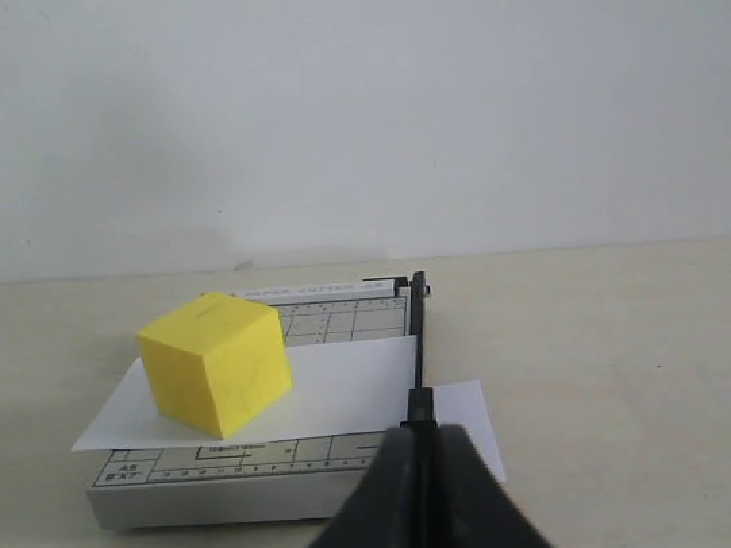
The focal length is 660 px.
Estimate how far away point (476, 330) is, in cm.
56.9
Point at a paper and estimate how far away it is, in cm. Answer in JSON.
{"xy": [353, 385], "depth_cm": 44.2}
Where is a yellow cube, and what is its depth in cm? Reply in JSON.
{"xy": [215, 361], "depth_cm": 38.2}
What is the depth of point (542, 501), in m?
0.390
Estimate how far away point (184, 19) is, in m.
0.600
